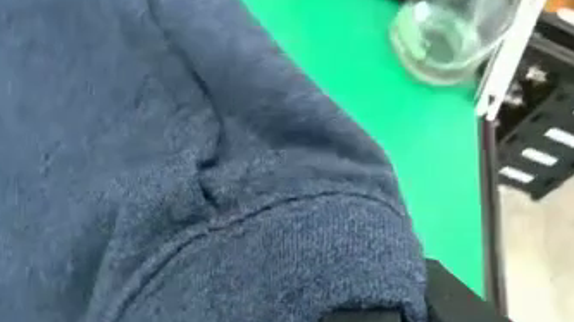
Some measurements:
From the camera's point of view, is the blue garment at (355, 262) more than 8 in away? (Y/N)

N

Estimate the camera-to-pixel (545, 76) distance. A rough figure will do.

23 in

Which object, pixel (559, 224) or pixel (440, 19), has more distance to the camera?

Pixel (559, 224)

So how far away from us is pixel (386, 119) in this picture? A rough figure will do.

18 in

